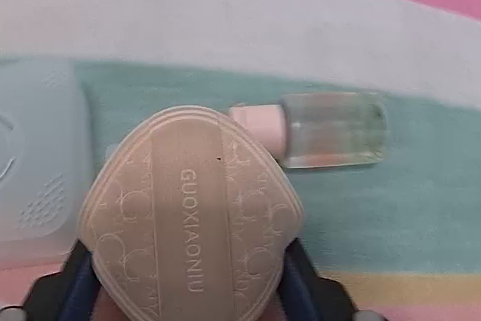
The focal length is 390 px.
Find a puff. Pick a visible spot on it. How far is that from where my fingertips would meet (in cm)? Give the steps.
Where the fingertips would meet: at (187, 251), depth ≈ 12.9 cm
Puff: at (189, 225), depth ≈ 10.5 cm
Forward = object depth − fingertip depth = 10.5 − 12.9 = -2.4 cm
Right of the fingertips ≈ 0.0 cm
Down from the fingertips ≈ -1.4 cm
Straight-line distance = √(forward² + right² + down²) = √((-2.4)² + 0.0² + (-1.4)²) = 2.8 cm
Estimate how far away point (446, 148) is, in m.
0.15
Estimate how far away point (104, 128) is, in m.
0.16
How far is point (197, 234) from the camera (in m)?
0.10
